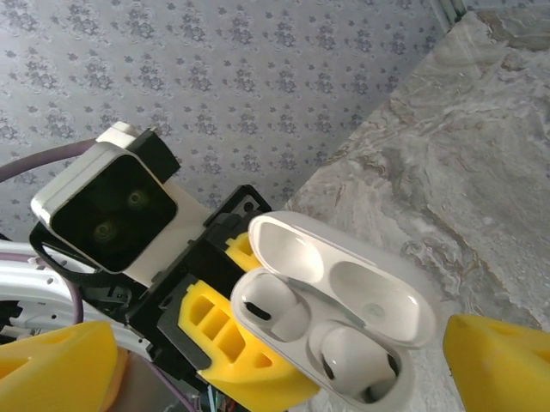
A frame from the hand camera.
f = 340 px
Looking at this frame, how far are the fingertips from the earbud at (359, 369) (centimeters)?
approximately 2.3 centimetres
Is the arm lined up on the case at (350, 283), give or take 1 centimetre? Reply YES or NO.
NO
